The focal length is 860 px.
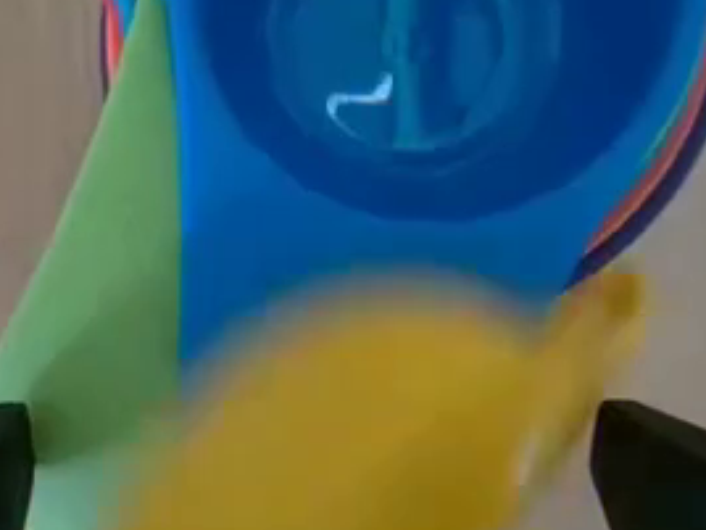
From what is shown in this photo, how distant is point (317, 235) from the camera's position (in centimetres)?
10.7

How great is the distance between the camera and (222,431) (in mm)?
91

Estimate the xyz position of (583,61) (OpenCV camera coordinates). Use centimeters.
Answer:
(2.9, -2.6, 11.6)

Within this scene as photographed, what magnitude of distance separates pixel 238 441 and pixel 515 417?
29 millimetres

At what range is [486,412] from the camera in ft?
0.299

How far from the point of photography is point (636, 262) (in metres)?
0.173

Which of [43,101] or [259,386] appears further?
[43,101]

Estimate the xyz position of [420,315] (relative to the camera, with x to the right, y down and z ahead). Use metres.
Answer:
(0.007, 0.006, 0.095)

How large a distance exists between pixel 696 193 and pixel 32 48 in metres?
0.137

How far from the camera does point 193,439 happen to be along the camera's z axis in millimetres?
92

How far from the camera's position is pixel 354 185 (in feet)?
0.360

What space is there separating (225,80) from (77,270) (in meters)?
0.031

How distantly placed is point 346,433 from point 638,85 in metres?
0.057

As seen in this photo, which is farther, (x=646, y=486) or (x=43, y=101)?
(x=43, y=101)

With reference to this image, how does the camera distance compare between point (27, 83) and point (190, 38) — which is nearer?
point (190, 38)

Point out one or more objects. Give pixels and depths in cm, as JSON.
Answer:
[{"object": "blurred yellow cup", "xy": [330, 507], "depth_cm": 8.9}]

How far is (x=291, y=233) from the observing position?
4.20 inches

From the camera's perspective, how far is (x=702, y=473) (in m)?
0.090
